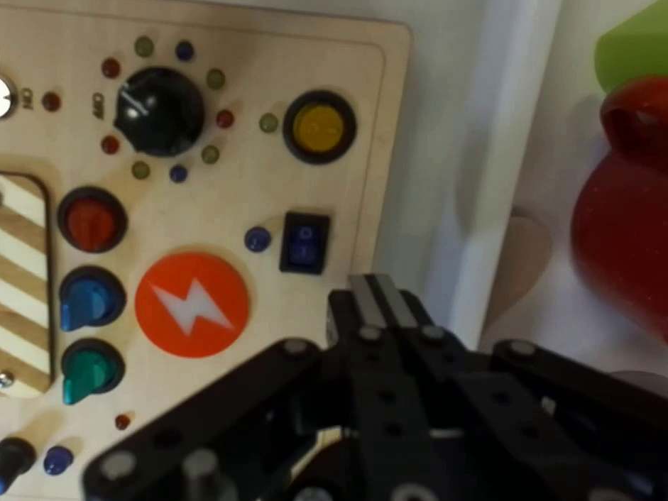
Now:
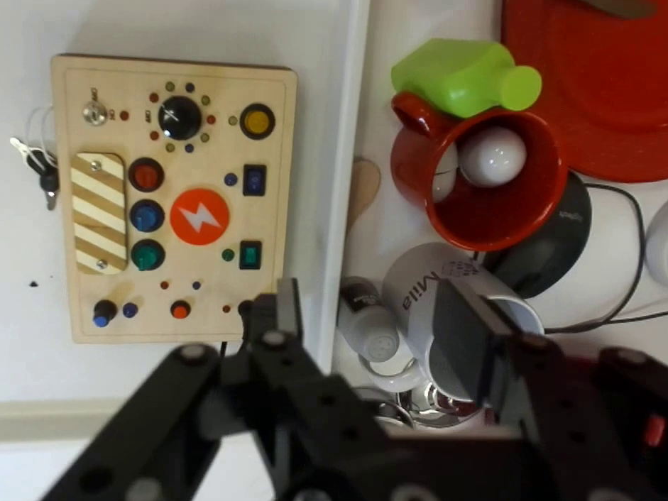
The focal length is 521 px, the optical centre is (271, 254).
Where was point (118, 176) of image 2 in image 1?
[35, 220]
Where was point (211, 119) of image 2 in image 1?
[226, 118]
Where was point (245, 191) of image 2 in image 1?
[285, 264]
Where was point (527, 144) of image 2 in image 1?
out of view
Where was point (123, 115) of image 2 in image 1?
[50, 101]
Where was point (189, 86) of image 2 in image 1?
[183, 49]
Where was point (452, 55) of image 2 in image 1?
out of view
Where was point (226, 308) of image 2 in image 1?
hidden
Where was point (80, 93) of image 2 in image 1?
out of view
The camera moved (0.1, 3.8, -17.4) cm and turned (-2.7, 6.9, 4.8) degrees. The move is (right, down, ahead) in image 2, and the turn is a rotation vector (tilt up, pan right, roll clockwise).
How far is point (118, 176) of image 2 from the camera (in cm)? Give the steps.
In image 1: (35, 220)
Lens distortion: small
With the camera's turn undone = (35, 220) rotated by (2.7, -6.9, -4.8) degrees = (-50, 216)
Disparity in x = -50 - 118 = -168 px
Pixels from centre = -50 - 271 = -321 px
Depth = (focal length × move right - pixels from centre × move ahead) / disparity = (521 × 0.1 - (-321) × (-17.4)) / (-168) = (52.1 - 5585.4) / (-168) = -5533.3 / (-168) = 32.9 cm
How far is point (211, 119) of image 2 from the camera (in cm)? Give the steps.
In image 1: (226, 118)
Lens distortion: small
With the camera's turn undone = (226, 118) rotated by (2.7, -6.9, -4.8) degrees = (148, 96)
Disparity in x = 148 - 211 = -63 px
Pixels from centre = 148 - 271 = -123 px
Depth = (focal length × move right - pixels from centre × move ahead) / disparity = (521 × 0.1 - (-123) × (-17.4)) / (-63) = (52.1 - 2140.2) / (-63) = -2088.1 / (-63) = 33.1 cm
